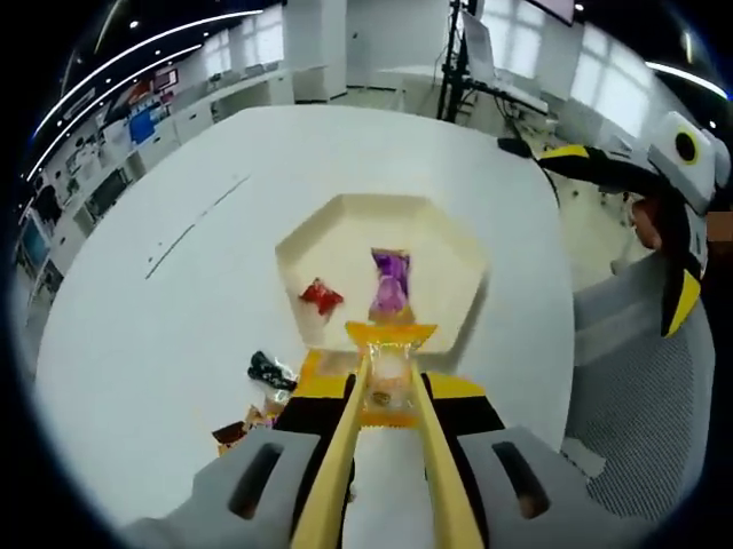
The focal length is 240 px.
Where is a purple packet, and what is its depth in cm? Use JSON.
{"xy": [391, 305], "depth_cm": 21.4}
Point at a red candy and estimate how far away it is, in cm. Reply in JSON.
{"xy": [318, 294], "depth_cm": 22.0}
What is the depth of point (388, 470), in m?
0.146
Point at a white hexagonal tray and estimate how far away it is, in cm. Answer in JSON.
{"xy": [329, 248], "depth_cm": 27.5}
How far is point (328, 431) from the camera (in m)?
0.062
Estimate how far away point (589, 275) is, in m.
1.236
